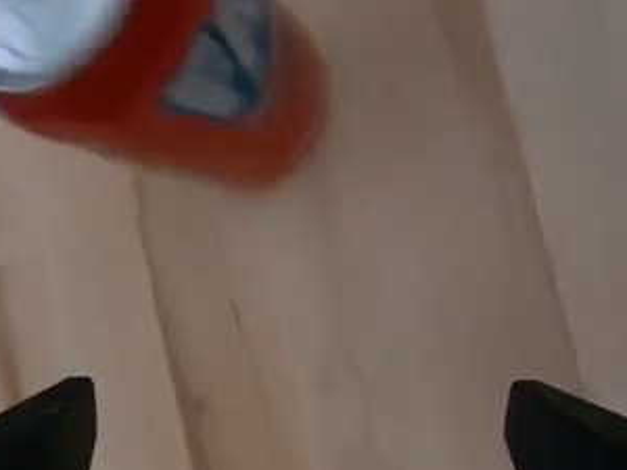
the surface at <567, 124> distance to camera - 22.2 cm
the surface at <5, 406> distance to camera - 27.5 cm
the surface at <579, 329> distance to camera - 21.6 cm
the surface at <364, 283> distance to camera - 23.6 cm
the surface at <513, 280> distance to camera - 22.3 cm
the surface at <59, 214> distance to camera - 27.3 cm
